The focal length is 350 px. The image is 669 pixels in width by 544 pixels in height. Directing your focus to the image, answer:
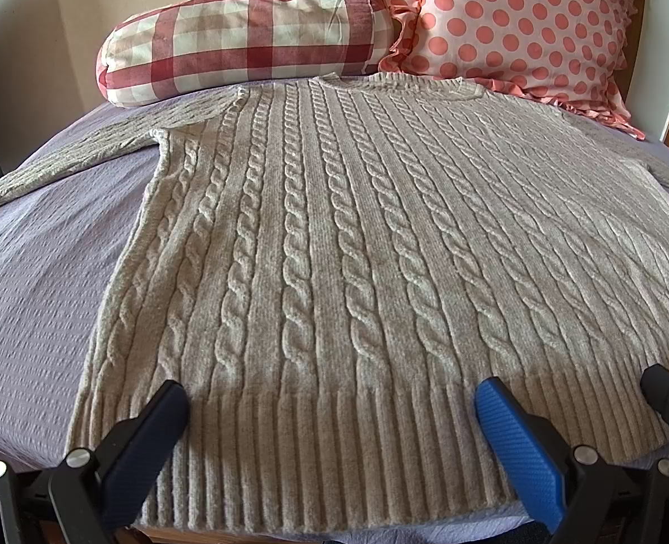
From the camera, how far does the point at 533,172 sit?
0.229m

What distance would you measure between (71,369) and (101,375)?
0.031 m

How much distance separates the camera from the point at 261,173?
21.3cm

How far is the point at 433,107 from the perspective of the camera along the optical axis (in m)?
0.325

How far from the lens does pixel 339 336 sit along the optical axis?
12.6 centimetres

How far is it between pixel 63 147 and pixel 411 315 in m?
0.441

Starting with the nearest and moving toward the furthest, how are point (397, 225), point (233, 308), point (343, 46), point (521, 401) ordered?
point (521, 401)
point (233, 308)
point (397, 225)
point (343, 46)

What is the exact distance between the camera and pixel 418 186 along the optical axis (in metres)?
0.202

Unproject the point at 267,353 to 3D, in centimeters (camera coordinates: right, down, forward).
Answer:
(-2.4, 2.9, 12.1)

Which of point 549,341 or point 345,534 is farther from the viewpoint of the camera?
point 549,341

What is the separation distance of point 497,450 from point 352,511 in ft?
0.154

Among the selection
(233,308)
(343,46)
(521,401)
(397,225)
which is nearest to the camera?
(521,401)

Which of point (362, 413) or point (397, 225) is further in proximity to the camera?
point (397, 225)

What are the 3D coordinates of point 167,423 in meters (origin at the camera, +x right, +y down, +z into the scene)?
(-0.050, 0.044, 0.087)

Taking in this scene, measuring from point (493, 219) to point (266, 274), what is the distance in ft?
0.416

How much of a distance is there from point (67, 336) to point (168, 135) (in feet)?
0.594

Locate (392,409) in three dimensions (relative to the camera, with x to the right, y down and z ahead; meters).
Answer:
(0.019, 0.045, 0.105)

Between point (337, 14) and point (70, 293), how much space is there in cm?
43.3

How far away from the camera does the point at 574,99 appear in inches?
16.63

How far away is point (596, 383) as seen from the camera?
0.105 m

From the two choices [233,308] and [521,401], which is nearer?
[521,401]

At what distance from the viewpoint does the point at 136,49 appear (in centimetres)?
33.8

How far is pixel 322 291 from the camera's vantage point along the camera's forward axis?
141 mm
